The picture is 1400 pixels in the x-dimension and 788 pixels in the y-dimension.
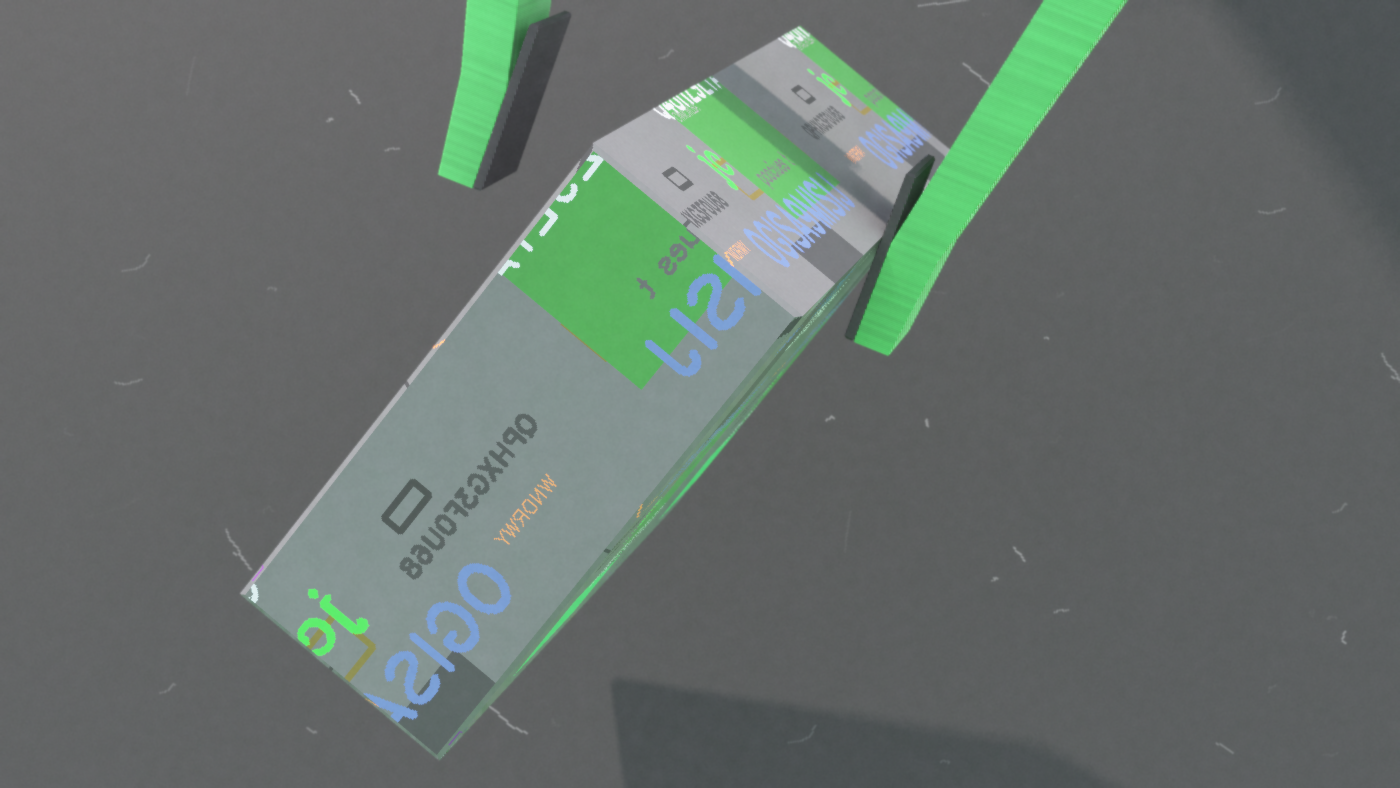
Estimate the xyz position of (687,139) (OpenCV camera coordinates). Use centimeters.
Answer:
(-0.2, -3.9, 57.0)

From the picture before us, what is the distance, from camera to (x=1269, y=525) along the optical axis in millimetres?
748

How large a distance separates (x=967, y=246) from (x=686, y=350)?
23.9cm

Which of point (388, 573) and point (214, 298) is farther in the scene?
point (214, 298)

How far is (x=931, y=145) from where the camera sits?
687 mm

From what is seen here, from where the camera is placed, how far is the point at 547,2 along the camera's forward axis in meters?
0.627

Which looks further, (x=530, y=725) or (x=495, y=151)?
(x=530, y=725)

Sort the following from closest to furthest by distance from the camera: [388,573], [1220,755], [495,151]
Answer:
[388,573]
[495,151]
[1220,755]

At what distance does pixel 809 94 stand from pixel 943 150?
0.151 feet

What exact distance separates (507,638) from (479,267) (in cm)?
22.4

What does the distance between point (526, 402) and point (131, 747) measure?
22.1cm

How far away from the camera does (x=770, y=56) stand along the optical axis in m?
0.658

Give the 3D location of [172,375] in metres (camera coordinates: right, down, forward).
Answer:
(-0.107, -0.004, 0.756)

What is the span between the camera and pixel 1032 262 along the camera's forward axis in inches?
30.10

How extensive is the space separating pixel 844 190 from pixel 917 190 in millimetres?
12

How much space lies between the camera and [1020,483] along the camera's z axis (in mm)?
750

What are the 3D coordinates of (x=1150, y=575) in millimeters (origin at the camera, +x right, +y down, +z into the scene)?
(90, 36, 745)

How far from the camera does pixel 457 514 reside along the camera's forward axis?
54.7cm

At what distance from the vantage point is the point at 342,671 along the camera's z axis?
0.555 metres

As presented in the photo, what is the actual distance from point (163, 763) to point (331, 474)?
0.220 feet

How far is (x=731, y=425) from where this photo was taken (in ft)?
2.101

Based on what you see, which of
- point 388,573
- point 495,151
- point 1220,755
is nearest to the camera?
point 388,573
